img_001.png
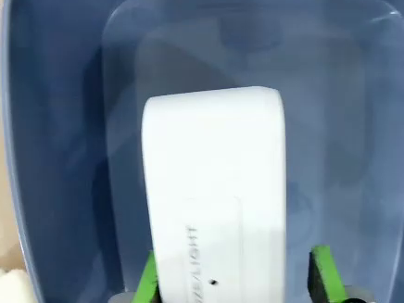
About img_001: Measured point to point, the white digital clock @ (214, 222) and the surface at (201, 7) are five inches apart.
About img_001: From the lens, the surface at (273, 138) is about four inches away.
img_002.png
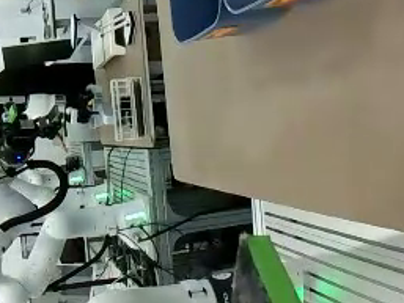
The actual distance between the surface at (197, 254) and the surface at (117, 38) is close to thirty-eight inches.
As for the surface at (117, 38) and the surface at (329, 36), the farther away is the surface at (117, 38).
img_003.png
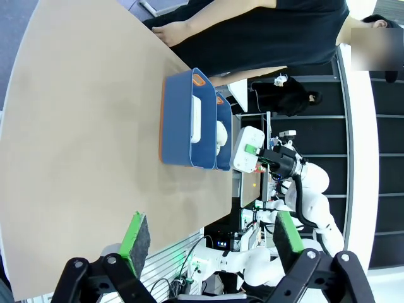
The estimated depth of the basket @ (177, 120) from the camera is twenty-three inches.
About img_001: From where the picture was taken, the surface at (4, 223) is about eight inches away.
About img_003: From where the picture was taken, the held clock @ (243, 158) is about twenty-six inches away.
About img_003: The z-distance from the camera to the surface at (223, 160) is thirty-six inches.
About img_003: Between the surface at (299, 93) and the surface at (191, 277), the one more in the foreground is the surface at (191, 277).
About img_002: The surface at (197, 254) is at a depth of ninety-three inches.
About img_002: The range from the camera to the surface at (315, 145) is twenty-six inches.
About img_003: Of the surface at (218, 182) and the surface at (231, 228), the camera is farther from the surface at (231, 228).
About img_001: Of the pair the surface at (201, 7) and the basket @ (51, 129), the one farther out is the surface at (201, 7).
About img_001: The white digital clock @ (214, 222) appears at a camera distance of four inches.
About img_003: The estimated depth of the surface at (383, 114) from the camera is one hundred thirty-four inches.
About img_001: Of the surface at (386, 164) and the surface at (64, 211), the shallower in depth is the surface at (64, 211).
